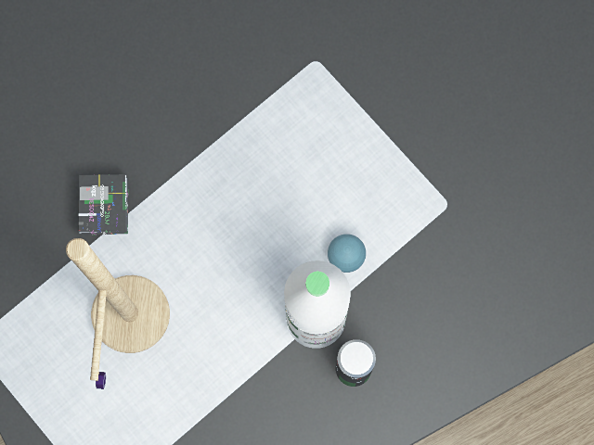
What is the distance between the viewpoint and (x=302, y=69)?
2.139m

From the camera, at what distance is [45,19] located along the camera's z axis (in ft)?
7.084

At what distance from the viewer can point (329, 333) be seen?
191.0cm

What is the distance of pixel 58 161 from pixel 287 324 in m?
0.432

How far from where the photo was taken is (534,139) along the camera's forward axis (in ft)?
6.931

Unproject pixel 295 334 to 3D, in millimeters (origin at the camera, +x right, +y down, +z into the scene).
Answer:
(-2, 161, 1979)

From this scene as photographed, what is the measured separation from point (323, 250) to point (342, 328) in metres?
0.133

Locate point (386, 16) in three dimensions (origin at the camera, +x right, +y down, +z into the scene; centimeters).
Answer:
(14.0, -32.3, 215.7)

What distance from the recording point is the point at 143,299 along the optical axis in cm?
204.7

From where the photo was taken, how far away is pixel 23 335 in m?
2.051

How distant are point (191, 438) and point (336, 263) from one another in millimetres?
333

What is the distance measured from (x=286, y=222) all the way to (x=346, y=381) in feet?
0.875

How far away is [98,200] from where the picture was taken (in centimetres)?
206.5

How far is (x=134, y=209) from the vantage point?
82.32 inches

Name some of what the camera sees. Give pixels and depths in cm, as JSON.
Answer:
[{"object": "box", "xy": [103, 204], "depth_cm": 206.3}, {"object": "can", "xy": [355, 362], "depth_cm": 190.6}]
